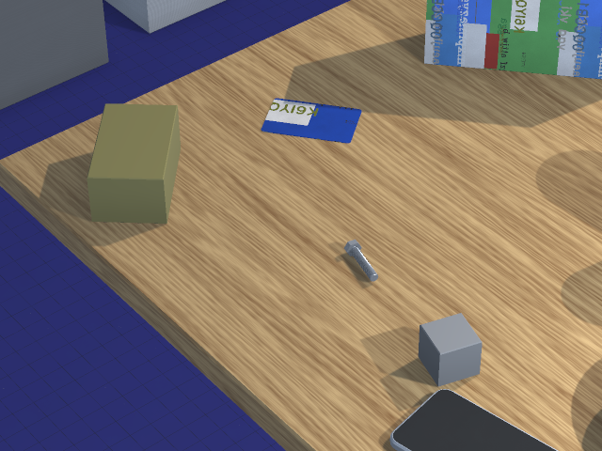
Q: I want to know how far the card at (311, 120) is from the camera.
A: 1.59 m
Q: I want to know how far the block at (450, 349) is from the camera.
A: 1.30 m
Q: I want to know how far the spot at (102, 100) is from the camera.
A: 3.22 m
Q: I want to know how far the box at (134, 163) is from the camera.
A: 1.46 m
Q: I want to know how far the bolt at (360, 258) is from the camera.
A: 1.43 m
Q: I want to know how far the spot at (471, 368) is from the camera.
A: 1.32 m
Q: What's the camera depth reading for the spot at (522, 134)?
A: 1.57 m
